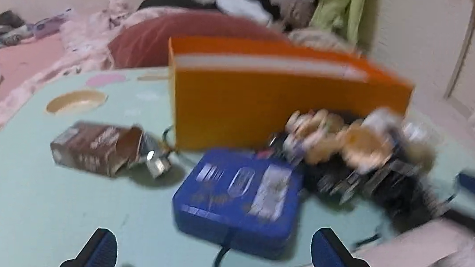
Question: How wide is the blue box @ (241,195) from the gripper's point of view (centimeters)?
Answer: I'd estimate 7 centimeters.

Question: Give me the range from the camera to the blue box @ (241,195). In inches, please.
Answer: It's roughly 6 inches from the lens.

